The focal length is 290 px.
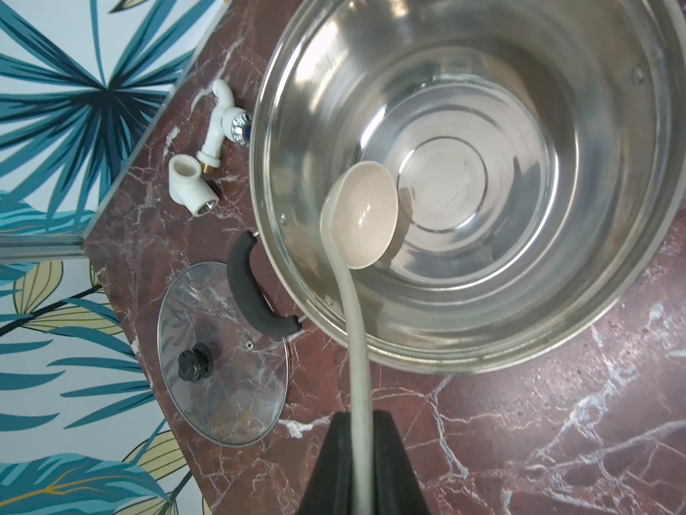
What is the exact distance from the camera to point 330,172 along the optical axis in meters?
0.271

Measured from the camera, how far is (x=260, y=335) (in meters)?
0.391

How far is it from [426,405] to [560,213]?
0.215 m

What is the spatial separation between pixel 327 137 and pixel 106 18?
0.324m

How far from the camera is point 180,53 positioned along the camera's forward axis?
16.85 inches

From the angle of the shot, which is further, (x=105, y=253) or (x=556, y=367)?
(x=105, y=253)

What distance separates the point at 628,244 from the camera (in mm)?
143

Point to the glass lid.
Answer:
[224,359]

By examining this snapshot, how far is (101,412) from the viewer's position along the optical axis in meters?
0.489

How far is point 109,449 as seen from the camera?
47.0 cm

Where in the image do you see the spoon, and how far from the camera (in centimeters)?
(361, 214), 25.9 centimeters

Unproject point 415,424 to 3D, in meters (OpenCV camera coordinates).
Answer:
(0.079, 0.168, 0.310)

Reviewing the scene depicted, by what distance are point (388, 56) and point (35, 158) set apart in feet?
1.684

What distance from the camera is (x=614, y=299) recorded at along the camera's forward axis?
13.9 centimetres

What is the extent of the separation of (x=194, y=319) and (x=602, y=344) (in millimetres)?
486

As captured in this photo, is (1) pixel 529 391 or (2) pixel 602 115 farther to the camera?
(1) pixel 529 391

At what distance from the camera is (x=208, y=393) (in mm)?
439

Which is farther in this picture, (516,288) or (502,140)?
(502,140)

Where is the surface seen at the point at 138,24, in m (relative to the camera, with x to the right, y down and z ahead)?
(-0.251, -0.271, 0.377)
